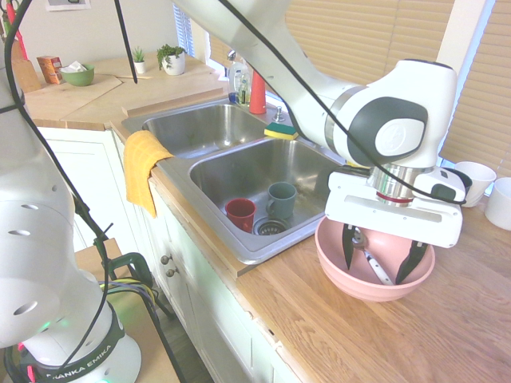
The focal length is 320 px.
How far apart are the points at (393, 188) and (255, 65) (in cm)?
25.1
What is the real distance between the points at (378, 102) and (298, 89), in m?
0.12
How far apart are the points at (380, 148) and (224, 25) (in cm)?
21.6
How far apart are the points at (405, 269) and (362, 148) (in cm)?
26.1
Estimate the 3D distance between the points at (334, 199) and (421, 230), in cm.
13.4
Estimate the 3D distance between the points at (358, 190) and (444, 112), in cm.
15.6
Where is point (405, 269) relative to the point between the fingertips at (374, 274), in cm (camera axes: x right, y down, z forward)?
3.5, -1.9, -4.1
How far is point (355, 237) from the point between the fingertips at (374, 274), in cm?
8.3
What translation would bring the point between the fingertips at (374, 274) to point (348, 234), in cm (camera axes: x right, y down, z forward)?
-5.1, -7.3, -2.0
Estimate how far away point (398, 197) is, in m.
0.46
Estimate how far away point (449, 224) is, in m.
0.45
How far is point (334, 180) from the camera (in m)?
0.52
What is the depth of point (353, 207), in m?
0.51
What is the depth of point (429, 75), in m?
0.37
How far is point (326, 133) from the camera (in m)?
0.40
